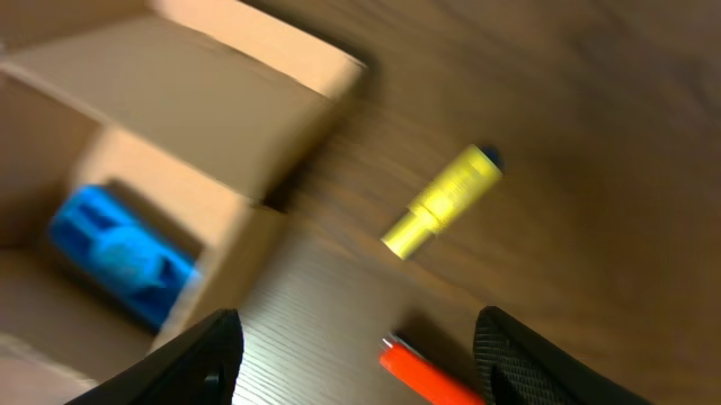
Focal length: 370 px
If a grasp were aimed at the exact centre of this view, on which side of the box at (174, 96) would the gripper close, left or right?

right

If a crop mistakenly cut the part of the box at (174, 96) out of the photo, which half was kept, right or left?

right

